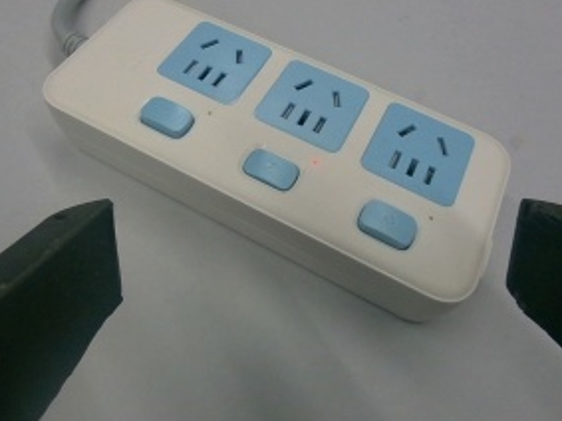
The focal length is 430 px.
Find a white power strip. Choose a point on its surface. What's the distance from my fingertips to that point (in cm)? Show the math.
Where the fingertips would meet: at (309, 215), depth: about 11.2 cm
White power strip: at (282, 147), depth: about 14.9 cm
Forward = object depth - fingertip depth = 14.9 - 11.2 = 3.7 cm
Right of the fingertips: about -0.6 cm
Down from the fingertips: about -2.1 cm
Total distance = sqrt(forward^2 + right^2 + down^2) = sqrt(3.7^2 + (-0.6)^2 + (-2.1)^2) = 4.3 cm
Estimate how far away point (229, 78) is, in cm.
16.3
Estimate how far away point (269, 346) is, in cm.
14.5
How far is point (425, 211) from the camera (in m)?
0.141
